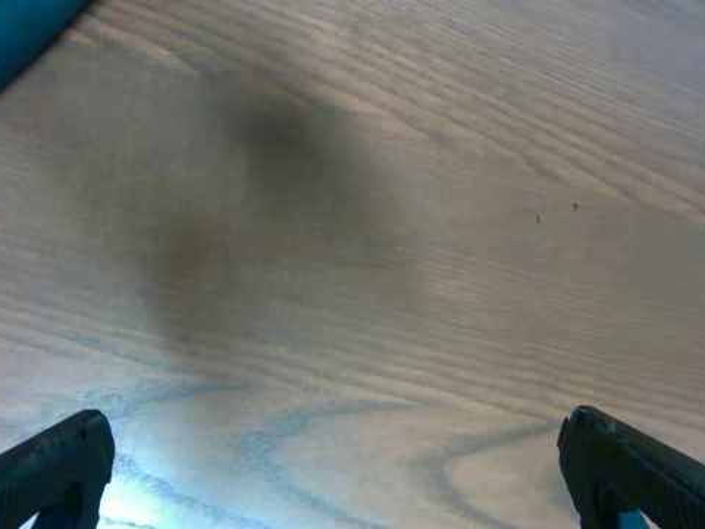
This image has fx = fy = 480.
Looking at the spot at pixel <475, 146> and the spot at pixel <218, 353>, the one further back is the spot at pixel <475, 146>.
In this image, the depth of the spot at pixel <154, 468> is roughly 9.8 inches.
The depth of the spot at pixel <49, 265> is 9.9 inches.
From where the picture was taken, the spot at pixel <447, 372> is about 12.3 inches away.
